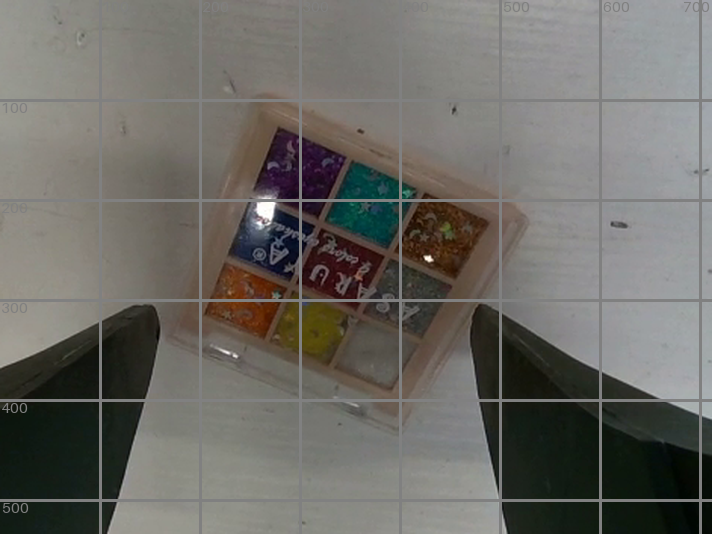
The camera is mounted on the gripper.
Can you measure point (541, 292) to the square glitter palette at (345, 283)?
Approx. 0.053 m
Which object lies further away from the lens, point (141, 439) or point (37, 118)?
Point (141, 439)
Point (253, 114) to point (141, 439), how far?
Approx. 0.110 m
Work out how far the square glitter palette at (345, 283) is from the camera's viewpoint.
Approx. 0.160 m
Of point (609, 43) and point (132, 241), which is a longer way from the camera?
Point (132, 241)
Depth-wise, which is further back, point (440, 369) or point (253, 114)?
Point (440, 369)
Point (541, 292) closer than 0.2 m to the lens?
Yes
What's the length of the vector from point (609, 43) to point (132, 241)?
Approx. 0.129 m
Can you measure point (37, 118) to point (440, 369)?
Approx. 0.127 m
